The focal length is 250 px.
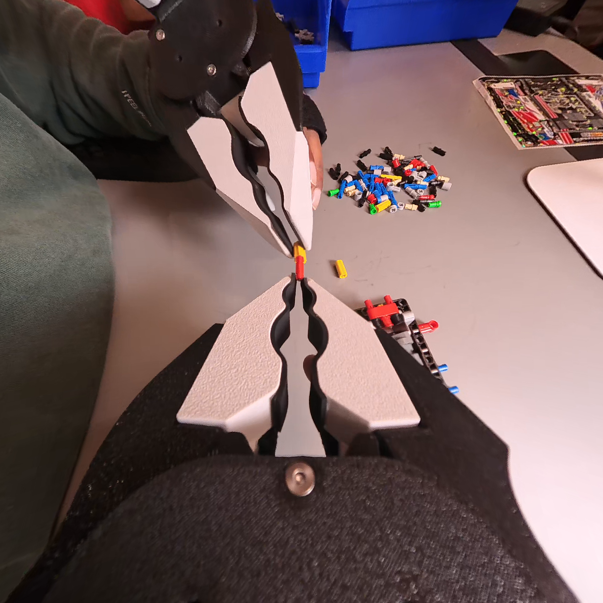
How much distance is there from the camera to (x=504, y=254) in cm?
24.1

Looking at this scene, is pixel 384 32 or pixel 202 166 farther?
pixel 384 32

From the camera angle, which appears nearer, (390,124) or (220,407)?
(220,407)

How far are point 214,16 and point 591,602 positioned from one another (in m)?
0.383

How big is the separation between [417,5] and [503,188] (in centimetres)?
35.2

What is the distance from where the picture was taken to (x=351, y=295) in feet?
0.739

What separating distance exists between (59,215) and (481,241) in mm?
373

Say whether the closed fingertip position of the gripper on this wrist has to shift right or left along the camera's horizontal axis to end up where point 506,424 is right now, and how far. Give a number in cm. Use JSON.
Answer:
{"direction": "right", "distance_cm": 14.3}

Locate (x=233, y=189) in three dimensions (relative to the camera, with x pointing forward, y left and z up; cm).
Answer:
(15.7, 4.2, 6.9)

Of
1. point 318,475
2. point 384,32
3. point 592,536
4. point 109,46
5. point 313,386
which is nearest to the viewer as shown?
point 318,475

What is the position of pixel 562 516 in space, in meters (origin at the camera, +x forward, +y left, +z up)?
(0.154, -0.158, -0.131)

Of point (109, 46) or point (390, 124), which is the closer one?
point (109, 46)

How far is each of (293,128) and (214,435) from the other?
0.153 m

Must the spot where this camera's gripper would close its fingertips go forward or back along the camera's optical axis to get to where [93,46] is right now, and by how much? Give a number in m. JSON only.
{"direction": "forward", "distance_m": 0.081}

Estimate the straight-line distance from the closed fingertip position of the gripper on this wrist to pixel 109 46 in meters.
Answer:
0.297

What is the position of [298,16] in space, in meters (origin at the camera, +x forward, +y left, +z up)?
(0.493, 0.006, 0.555)

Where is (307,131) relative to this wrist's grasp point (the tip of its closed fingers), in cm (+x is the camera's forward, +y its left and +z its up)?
(1.3, -0.4, 9.7)

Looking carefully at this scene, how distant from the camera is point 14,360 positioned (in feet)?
0.490

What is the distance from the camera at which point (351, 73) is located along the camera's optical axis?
40.1 cm

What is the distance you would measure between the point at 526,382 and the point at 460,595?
0.691 ft

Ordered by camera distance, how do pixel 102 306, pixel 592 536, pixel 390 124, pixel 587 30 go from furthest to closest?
pixel 587 30 > pixel 390 124 > pixel 102 306 > pixel 592 536

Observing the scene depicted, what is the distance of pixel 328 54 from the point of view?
0.431m

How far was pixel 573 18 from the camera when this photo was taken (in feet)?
4.929

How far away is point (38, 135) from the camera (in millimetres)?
207

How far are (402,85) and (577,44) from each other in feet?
1.106

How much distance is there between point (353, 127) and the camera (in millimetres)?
336

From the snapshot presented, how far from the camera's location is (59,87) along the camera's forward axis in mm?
249
